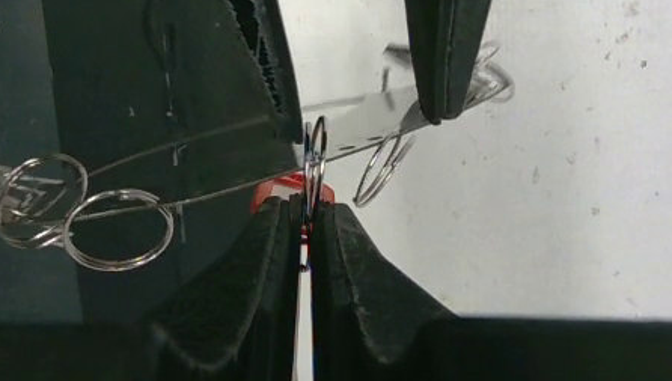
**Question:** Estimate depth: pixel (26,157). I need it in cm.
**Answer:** Roughly 39.7 centimetres

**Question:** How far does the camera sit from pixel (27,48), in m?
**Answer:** Roughly 0.380 metres

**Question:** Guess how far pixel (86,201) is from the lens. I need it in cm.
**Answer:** Roughly 40.4 centimetres

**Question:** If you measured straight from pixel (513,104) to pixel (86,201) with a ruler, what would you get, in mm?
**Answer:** Roughly 269 millimetres

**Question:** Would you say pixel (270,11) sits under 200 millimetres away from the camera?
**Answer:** Yep

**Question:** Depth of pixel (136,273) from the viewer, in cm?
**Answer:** Roughly 41.6 centimetres

